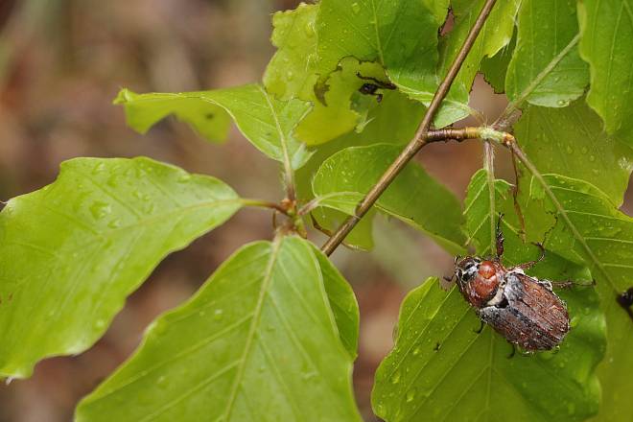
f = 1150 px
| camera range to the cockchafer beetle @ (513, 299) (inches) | 9 |
